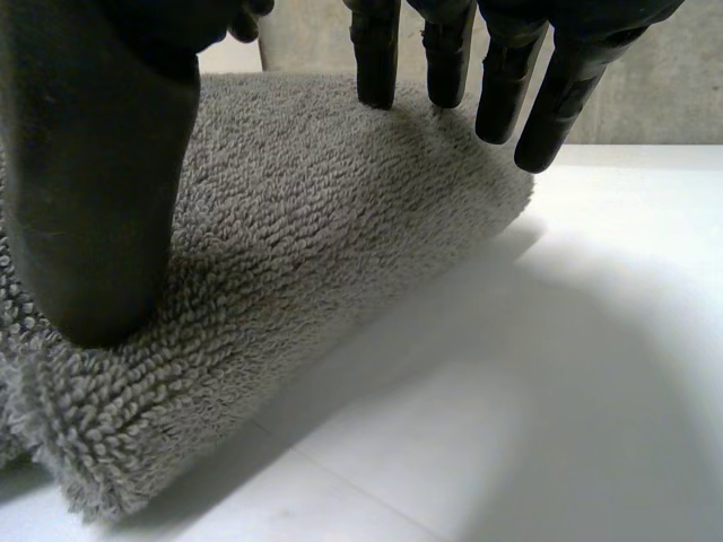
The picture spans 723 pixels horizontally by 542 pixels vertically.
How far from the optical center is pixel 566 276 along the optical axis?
24.2 cm

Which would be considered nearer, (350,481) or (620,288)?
(350,481)

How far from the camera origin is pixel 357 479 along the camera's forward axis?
14.8cm

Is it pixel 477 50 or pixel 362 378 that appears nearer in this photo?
pixel 362 378

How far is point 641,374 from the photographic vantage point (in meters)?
0.171

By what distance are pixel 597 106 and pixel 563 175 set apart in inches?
6.85

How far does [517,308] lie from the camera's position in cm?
22.1

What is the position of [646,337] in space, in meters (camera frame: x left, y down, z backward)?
(-0.124, 0.030, -0.189)

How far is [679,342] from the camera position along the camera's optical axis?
0.600ft

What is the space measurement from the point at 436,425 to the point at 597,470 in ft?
0.174

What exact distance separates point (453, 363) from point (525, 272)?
0.282 ft

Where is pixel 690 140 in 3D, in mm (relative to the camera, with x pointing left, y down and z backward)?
(-358, -136, -473)

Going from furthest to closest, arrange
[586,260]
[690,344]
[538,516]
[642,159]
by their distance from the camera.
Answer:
[642,159], [586,260], [690,344], [538,516]

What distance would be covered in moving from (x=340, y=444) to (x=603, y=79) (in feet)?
1.728

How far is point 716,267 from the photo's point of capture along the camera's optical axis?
9.09 inches

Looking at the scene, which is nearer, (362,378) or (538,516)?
(538,516)

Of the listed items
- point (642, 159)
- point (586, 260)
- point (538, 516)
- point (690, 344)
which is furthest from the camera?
point (642, 159)

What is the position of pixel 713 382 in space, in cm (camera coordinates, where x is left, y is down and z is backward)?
(-13.1, 4.2, -16.2)

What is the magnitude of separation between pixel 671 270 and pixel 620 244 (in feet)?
0.125

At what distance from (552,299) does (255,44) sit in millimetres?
774

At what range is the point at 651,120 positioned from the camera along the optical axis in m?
0.489

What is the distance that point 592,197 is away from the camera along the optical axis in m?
0.346

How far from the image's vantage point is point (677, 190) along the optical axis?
338 mm
